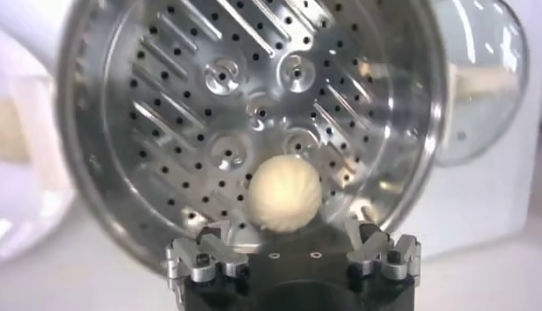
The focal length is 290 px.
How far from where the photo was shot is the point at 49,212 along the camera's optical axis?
1.231 feet

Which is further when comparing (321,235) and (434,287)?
(434,287)

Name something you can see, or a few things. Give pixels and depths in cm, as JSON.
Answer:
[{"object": "baozi", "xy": [283, 194], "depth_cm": 24.7}, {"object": "tray", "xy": [256, 98], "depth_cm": 28.1}]

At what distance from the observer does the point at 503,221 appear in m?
0.602

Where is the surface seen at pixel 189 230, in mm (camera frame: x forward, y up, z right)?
(288, -75, -81)

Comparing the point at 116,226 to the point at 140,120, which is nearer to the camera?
the point at 116,226

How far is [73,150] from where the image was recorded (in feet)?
0.648

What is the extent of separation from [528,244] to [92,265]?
82.6cm

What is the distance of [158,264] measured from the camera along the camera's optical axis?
0.216 meters

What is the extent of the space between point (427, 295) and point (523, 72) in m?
0.447

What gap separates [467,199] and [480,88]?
24.2 cm

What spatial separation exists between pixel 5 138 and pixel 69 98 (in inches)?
10.10

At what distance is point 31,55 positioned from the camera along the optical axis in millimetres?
333

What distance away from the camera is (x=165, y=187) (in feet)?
0.928

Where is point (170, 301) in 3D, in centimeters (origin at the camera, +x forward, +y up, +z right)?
(46.2, -23.6, -16.2)

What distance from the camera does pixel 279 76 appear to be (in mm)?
281

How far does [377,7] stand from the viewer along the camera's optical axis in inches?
10.78

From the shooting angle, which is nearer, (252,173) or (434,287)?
(252,173)
